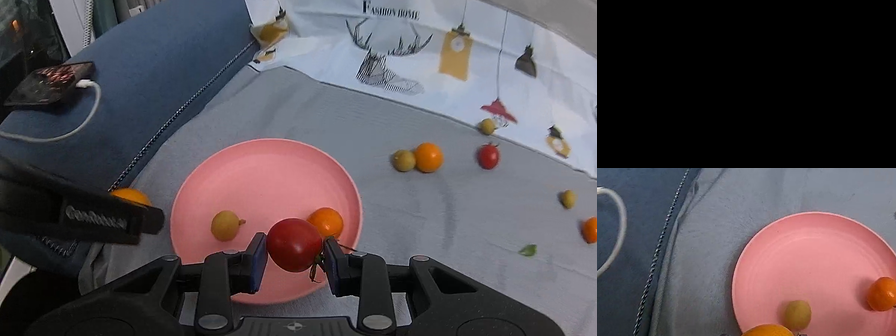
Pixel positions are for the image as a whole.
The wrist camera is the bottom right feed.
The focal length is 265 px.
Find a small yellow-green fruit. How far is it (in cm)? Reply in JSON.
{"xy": [798, 314], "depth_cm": 25.7}
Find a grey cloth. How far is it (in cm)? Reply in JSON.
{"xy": [790, 181], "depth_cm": 36.3}
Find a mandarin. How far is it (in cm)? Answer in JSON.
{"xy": [883, 294], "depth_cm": 26.0}
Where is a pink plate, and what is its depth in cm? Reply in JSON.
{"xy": [808, 252], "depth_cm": 30.7}
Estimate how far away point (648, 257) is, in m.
0.254
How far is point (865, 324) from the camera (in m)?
0.271
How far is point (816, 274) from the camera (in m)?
0.298
